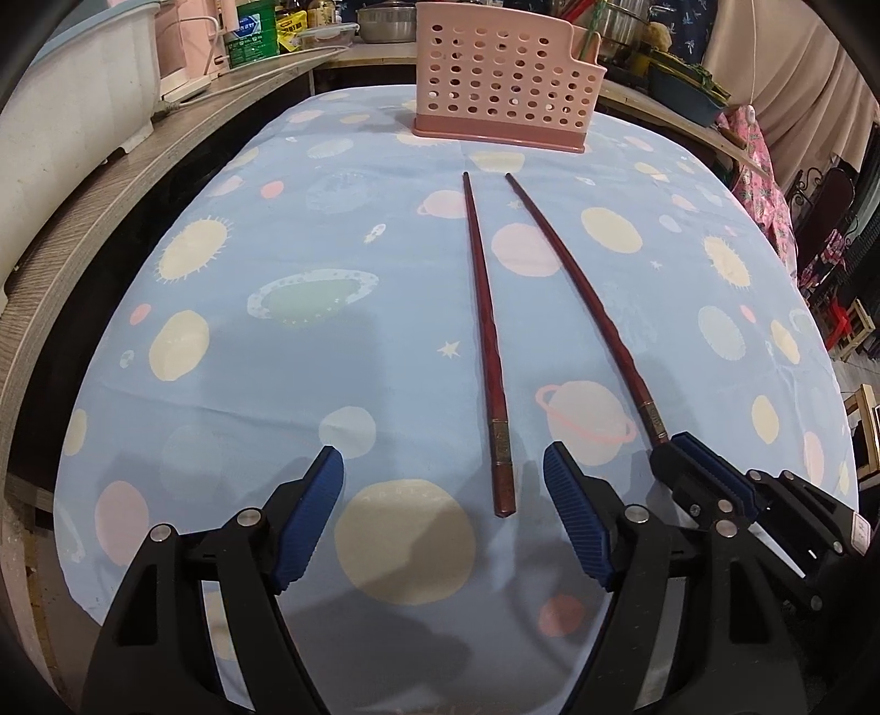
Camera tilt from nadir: 30°
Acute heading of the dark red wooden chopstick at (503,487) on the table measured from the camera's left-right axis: 87°
